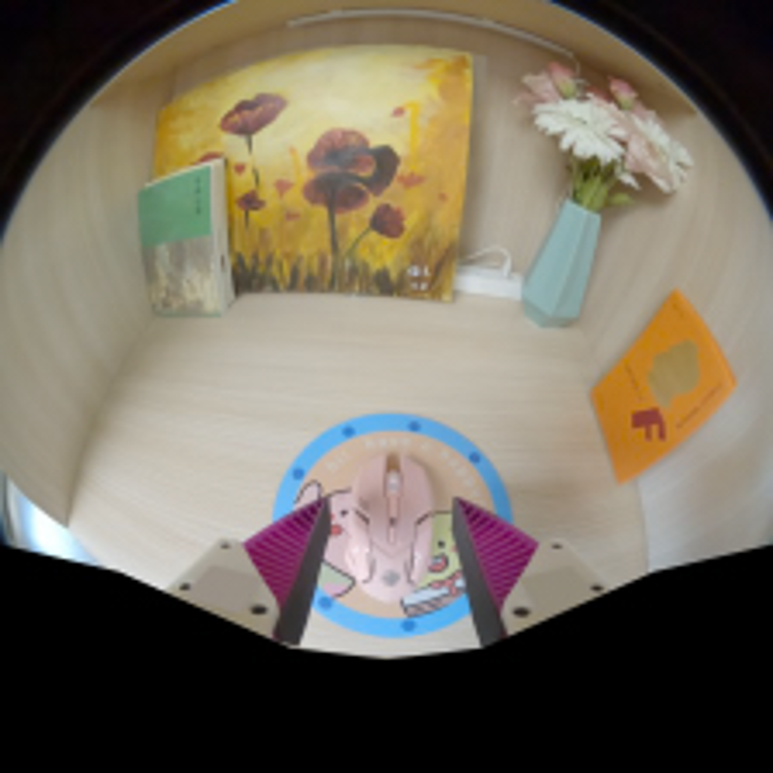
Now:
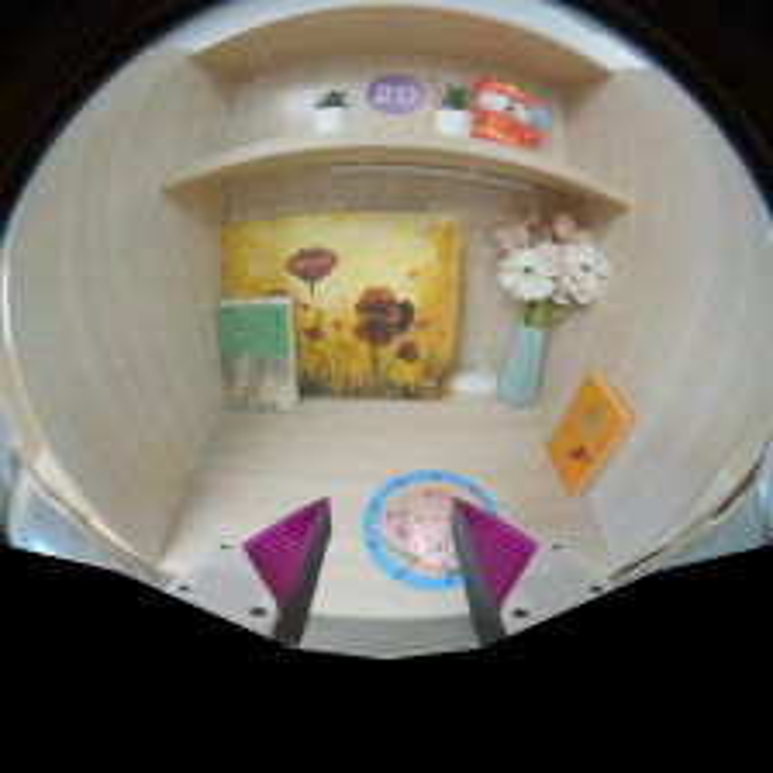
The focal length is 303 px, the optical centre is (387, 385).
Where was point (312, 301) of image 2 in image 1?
[249, 160]
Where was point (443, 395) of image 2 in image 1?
[441, 292]
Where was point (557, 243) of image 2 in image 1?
[617, 106]
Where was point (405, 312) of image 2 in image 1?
[384, 162]
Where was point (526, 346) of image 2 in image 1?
[573, 236]
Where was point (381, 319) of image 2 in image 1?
[345, 172]
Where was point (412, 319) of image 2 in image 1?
[395, 172]
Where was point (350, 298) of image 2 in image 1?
[300, 147]
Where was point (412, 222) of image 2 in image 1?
[398, 55]
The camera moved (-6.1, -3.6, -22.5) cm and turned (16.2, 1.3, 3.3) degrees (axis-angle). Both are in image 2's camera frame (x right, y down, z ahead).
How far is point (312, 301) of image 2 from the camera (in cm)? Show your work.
Same point in image 1: (249, 160)
Lens distortion: too large to triangulate
Estimated depth ~ 58.4 cm
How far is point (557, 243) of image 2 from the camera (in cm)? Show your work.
Same point in image 1: (617, 106)
Lens distortion: too large to triangulate
Estimated depth ~ 44.5 cm
